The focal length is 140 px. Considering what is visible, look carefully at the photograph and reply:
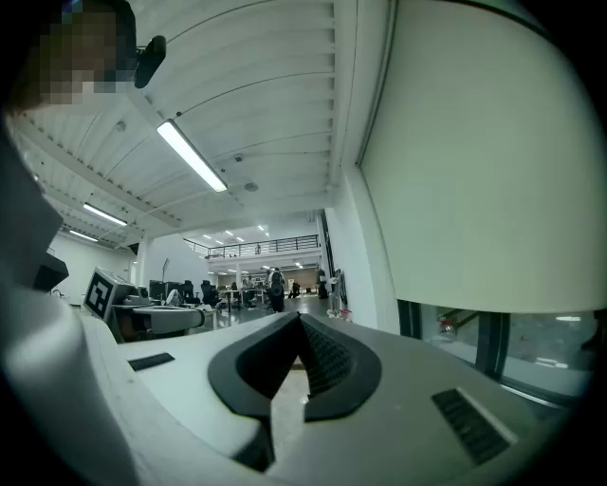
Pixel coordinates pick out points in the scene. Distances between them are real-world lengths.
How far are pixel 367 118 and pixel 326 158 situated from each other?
2.847 ft

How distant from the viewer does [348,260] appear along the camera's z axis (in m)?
2.10

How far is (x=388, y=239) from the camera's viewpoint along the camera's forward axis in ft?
4.07

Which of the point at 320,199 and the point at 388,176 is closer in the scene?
the point at 388,176

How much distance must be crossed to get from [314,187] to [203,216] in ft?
8.17

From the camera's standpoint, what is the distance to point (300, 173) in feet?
6.94

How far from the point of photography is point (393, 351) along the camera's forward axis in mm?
52

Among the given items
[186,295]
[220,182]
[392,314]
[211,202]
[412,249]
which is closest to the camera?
[412,249]

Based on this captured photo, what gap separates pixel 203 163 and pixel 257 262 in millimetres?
3946

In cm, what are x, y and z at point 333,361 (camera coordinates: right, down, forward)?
(1.9, 7.0, 6.7)

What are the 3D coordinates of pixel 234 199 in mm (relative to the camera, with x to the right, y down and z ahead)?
(-1283, -797, 2582)

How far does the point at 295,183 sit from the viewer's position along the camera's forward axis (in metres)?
2.36

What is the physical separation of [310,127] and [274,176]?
0.95m

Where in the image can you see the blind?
[473, 161]

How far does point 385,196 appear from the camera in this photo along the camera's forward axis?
1.17 m

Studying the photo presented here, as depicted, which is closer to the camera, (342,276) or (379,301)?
(379,301)

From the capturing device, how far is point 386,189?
3.719ft

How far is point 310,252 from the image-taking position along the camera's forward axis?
469.1cm
